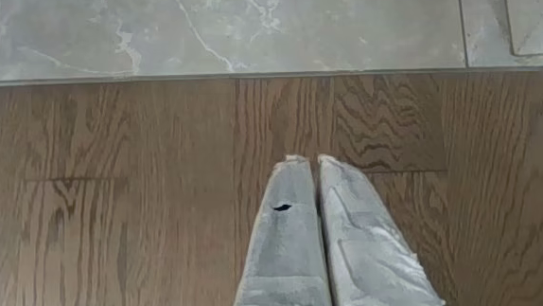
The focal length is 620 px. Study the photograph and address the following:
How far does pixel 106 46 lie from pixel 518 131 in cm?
53.6

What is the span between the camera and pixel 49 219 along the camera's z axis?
2.409 feet

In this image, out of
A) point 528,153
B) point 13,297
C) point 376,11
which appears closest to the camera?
point 13,297

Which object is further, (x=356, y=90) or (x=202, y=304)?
(x=356, y=90)

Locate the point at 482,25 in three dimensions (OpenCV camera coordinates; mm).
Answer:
(274, -164, 824)

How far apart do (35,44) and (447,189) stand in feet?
1.830

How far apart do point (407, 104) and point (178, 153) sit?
294 mm

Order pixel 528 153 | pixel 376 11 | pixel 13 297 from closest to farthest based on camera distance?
pixel 13 297 < pixel 528 153 < pixel 376 11

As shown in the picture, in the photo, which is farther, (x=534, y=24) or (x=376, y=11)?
(x=376, y=11)

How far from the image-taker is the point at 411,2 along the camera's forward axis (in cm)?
83.5

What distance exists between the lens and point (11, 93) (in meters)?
0.788

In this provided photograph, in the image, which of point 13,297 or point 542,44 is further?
point 542,44

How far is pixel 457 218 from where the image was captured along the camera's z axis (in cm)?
74.2

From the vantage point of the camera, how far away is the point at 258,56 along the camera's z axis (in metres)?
0.808

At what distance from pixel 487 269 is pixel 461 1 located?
1.162ft

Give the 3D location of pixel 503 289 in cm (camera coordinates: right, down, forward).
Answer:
(27.1, 16.1, 71.4)

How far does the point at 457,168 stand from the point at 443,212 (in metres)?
0.060

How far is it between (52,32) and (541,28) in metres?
0.609

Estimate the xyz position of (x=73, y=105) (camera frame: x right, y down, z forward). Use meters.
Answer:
(-0.252, -0.058, 0.783)

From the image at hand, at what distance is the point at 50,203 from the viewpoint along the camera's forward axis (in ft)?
2.432

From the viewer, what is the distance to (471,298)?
27.98 inches

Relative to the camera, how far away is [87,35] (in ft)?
2.677

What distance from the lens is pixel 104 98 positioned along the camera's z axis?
78.7cm
